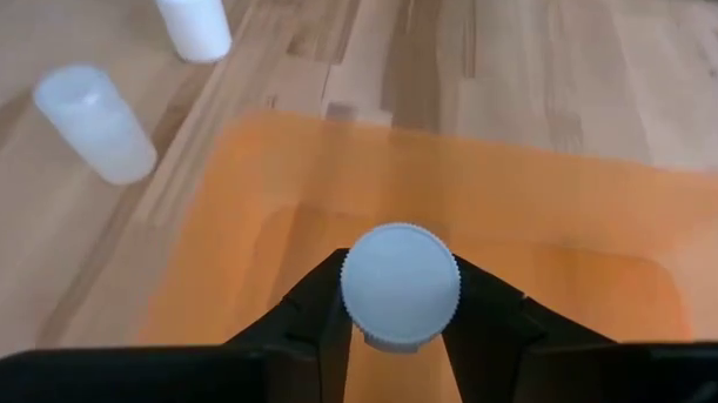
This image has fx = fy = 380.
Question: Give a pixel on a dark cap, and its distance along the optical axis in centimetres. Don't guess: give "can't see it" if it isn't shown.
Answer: can't see it

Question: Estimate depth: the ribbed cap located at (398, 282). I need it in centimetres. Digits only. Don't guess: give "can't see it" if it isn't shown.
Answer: 8.3

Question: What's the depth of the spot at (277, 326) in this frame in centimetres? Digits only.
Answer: 6.4

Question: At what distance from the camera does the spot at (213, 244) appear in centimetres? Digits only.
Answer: 15.8

